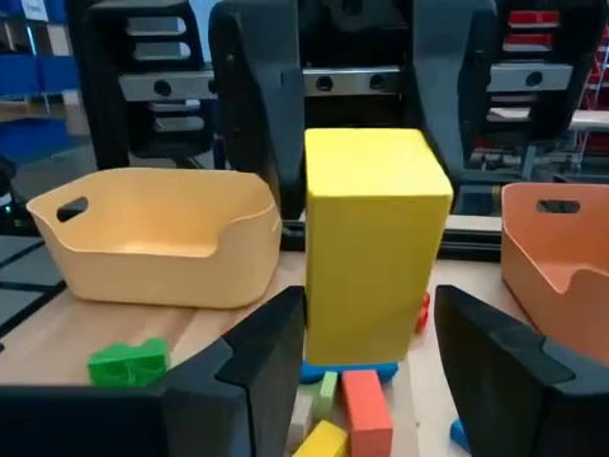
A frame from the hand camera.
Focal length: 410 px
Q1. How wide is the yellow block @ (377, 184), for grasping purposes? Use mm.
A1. 29 millimetres

